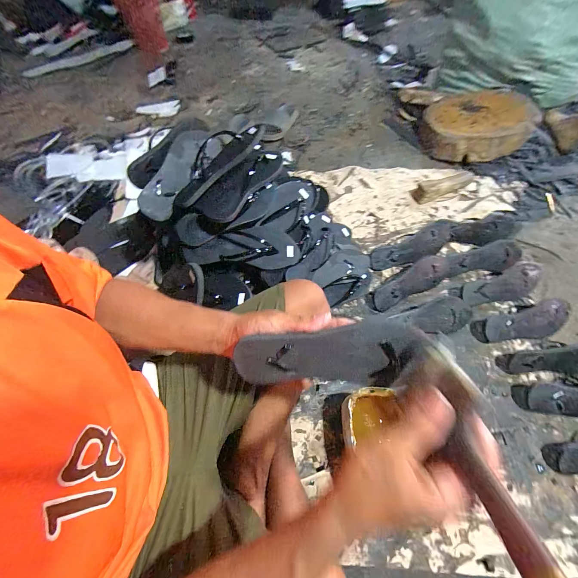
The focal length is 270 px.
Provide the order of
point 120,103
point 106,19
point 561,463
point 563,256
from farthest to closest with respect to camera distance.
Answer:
point 106,19 > point 120,103 > point 563,256 > point 561,463

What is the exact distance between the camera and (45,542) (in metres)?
0.182

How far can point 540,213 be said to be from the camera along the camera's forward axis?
34.61 inches

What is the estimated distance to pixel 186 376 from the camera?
45.5cm

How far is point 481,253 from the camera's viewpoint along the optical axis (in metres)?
0.756

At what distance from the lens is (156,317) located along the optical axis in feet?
1.176

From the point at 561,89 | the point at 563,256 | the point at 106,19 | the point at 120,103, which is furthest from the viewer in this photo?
the point at 106,19

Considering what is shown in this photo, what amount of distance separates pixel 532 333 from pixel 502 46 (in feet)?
3.421

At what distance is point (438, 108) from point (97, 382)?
1363 mm

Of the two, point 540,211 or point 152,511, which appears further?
point 540,211

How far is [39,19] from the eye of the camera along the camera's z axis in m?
1.426

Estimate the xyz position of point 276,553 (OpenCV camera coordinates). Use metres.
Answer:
(-0.011, 0.222, 0.229)

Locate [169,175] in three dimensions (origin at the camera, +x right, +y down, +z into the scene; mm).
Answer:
(-247, -235, 564)

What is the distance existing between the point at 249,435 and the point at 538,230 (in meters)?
1.009

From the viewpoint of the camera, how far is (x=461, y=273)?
2.525 feet

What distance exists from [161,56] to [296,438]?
6.211 feet

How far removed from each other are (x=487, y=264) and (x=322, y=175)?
1.944ft

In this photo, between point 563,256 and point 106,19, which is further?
point 106,19

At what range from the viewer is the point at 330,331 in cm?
29.6

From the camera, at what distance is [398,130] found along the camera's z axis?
1.095 m

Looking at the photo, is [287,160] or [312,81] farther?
[312,81]

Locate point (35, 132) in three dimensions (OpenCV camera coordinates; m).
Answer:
(-1.036, -0.640, 1.114)

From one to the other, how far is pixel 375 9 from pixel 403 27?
19.5 centimetres
